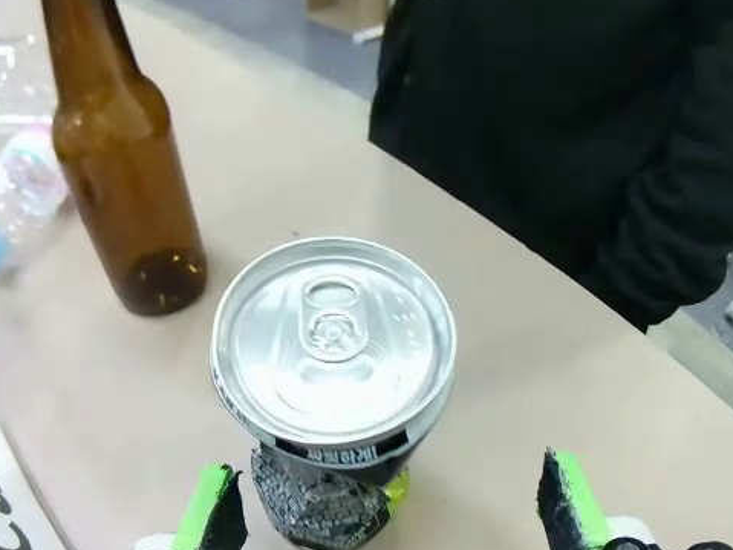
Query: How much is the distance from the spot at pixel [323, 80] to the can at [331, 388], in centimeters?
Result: 238.8 centimeters.
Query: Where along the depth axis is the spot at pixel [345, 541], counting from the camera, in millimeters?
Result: 191 millimeters.
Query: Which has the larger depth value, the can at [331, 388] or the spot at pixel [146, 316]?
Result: The spot at pixel [146, 316].
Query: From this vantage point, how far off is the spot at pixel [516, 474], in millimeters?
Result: 232 millimeters.
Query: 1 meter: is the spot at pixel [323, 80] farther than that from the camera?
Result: Yes.
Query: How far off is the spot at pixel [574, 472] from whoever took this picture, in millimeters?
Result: 127 millimeters.
